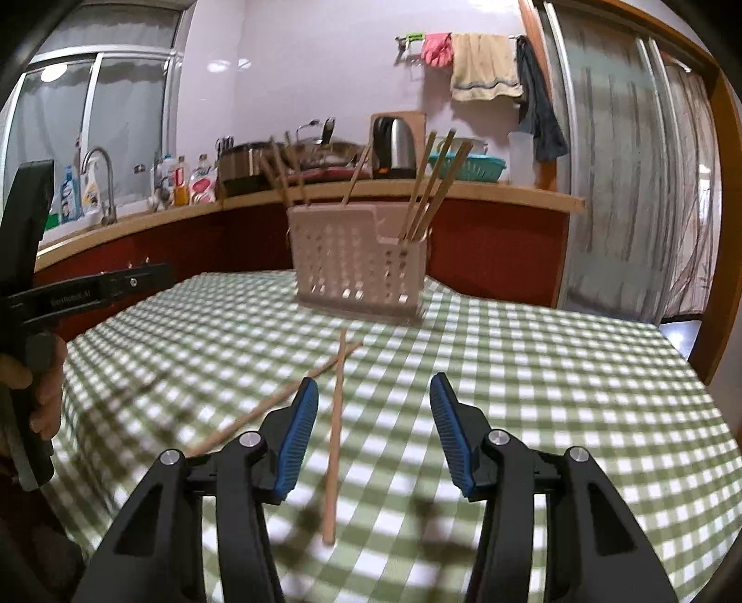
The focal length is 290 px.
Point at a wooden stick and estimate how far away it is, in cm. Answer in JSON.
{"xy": [287, 390], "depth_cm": 23.8}
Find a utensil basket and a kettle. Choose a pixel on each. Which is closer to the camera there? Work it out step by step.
Utensil basket: pixel (351, 262), depth ≈ 34.9 cm
Kettle: pixel (395, 160), depth ≈ 78.0 cm
Compare the depths: 34.9 < 78.0
Answer: utensil basket
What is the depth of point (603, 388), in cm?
21.1
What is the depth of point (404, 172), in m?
0.802
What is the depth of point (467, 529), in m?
0.119
